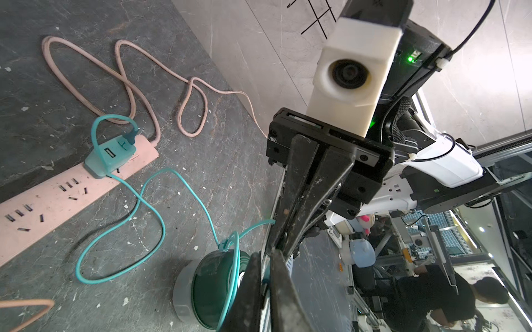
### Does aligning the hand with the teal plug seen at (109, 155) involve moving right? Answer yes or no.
No

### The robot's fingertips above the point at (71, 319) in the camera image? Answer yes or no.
Yes

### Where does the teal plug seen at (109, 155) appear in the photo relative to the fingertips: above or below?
Above

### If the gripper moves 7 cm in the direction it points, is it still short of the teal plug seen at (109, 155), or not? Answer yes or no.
Yes

